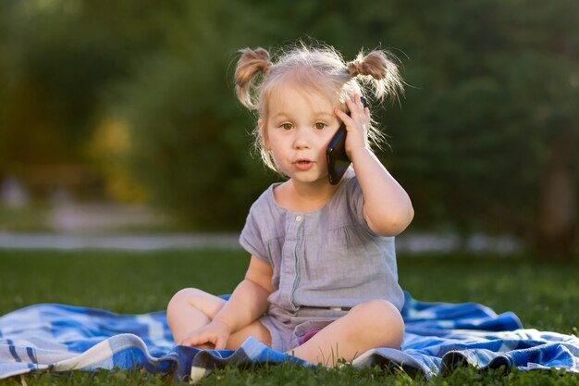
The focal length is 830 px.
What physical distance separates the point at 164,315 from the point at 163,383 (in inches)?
66.4

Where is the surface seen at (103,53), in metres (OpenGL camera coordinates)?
(-4.82, 3.61, -21.59)

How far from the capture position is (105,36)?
21.8 m

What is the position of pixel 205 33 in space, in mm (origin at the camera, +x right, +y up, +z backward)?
(-1193, 2268, -11898)

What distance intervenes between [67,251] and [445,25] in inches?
192

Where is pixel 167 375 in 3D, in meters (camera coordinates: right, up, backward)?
(-0.44, -0.65, -2.99)

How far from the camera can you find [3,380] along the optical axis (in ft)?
9.72

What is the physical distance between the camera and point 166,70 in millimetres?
12578

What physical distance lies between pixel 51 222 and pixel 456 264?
832cm

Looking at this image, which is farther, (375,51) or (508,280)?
(508,280)

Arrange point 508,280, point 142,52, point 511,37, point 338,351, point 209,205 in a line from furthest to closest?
point 142,52 → point 209,205 → point 511,37 → point 508,280 → point 338,351

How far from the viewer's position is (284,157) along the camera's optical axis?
3316 mm

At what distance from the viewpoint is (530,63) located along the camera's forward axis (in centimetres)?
768

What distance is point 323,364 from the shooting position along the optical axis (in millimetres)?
3072

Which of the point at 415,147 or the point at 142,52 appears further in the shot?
the point at 142,52

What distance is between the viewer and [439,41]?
814cm

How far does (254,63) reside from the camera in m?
3.57

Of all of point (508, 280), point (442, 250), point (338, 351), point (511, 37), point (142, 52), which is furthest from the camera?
point (142, 52)

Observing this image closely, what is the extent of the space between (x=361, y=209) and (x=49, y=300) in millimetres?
2870

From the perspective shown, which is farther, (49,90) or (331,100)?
(49,90)

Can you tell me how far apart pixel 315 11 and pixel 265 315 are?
517 cm

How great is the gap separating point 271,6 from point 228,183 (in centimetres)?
382

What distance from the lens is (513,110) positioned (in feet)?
25.5
